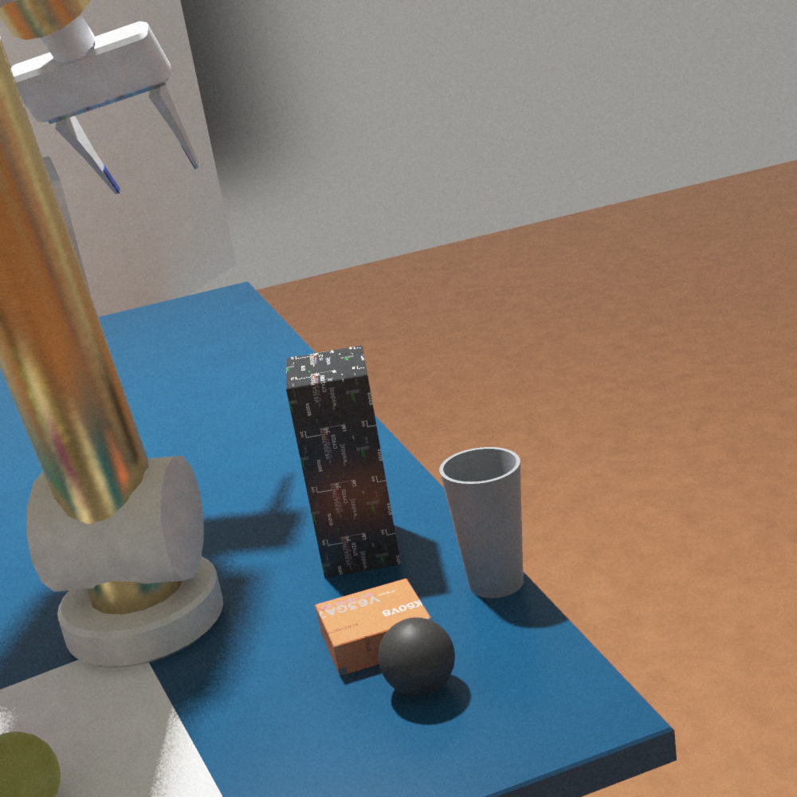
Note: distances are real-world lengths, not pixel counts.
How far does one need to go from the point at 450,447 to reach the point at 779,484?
978 millimetres

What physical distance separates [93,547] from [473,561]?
30.7cm

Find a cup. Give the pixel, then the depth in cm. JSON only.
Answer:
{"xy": [487, 517], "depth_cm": 92.2}

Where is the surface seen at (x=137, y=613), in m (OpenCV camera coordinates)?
(-0.216, 0.178, 0.955)

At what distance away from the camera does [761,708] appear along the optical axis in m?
2.188

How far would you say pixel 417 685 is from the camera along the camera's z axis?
82.6 centimetres

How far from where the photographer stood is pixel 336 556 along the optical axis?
1024 millimetres

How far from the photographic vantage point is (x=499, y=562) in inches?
37.11

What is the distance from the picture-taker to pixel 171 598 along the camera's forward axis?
968 millimetres

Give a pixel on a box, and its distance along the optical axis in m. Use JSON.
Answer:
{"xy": [342, 461], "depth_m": 0.991}

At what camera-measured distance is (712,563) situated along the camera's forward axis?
8.788ft

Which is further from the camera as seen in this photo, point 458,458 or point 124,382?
point 124,382

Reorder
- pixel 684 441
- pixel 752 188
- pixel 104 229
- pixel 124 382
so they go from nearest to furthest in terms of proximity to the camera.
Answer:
pixel 124 382
pixel 684 441
pixel 104 229
pixel 752 188

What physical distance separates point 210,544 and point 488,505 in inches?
13.10

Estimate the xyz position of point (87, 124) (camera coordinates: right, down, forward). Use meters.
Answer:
(-1.304, -1.147, 4.824)

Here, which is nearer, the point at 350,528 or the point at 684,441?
the point at 350,528

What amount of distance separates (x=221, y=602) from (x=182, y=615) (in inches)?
2.29

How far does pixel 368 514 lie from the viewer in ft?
3.318

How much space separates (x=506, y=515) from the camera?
36.48 inches
